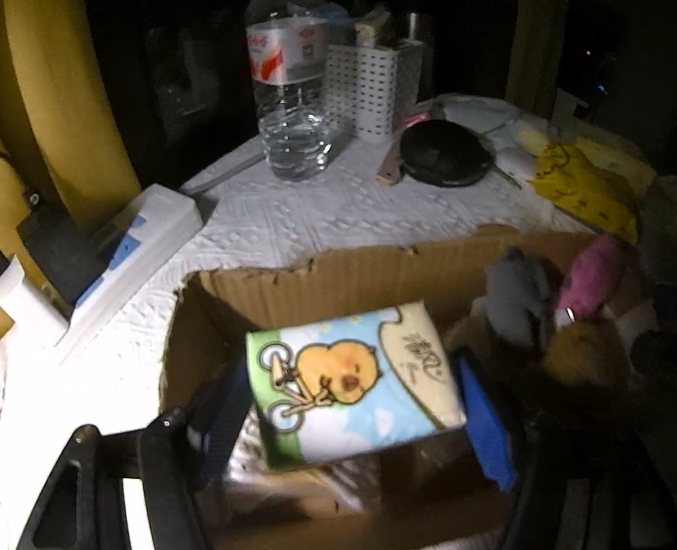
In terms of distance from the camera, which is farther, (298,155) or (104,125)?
(298,155)

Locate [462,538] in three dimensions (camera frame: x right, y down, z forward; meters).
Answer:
(0.040, 0.089, 0.079)

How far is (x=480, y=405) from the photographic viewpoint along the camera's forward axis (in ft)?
0.278

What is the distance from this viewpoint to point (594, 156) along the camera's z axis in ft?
0.918

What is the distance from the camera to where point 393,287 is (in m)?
0.179

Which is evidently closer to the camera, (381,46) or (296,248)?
(296,248)

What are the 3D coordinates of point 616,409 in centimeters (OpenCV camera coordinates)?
(12.4, 6.2, 10.0)

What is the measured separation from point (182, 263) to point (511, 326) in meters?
0.237

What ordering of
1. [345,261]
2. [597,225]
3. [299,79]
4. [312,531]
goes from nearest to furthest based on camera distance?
1. [312,531]
2. [345,261]
3. [299,79]
4. [597,225]

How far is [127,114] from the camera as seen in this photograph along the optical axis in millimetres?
246

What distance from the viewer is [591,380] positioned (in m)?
0.106

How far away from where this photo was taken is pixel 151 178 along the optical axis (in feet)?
0.993

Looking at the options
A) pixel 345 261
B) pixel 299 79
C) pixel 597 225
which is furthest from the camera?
pixel 597 225

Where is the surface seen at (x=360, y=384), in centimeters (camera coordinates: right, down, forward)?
(0.6, 3.3, 9.6)

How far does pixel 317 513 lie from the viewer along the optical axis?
0.136m

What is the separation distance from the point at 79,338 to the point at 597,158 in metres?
0.531

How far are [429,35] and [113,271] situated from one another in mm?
461

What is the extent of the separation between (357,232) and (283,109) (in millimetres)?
125

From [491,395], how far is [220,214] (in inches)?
10.60

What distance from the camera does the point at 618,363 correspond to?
0.134 metres

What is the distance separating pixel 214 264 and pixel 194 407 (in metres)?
0.182

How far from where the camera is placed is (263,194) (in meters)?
0.304

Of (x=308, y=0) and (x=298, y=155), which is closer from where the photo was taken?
(x=308, y=0)
